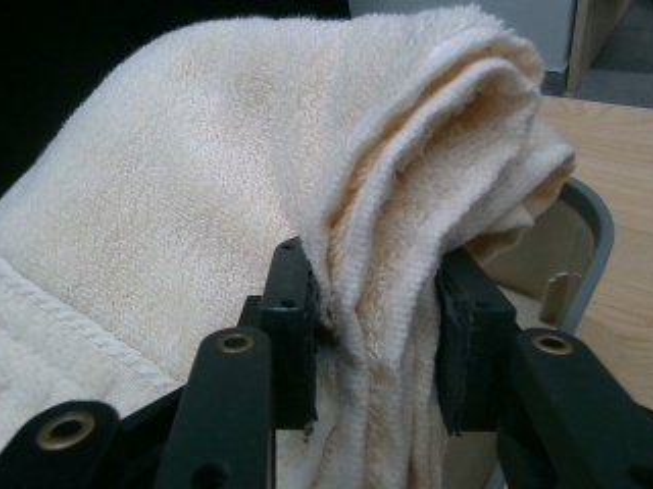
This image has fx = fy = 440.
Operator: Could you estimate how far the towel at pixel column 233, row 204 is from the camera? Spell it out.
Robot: ninety-seven millimetres
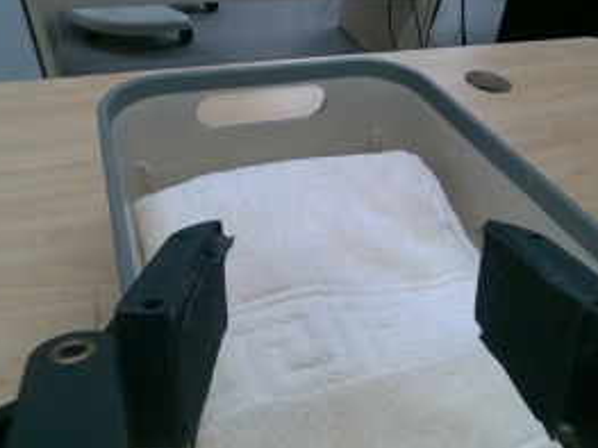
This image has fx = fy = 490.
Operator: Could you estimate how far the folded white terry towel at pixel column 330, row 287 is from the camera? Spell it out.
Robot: two hundred nine millimetres
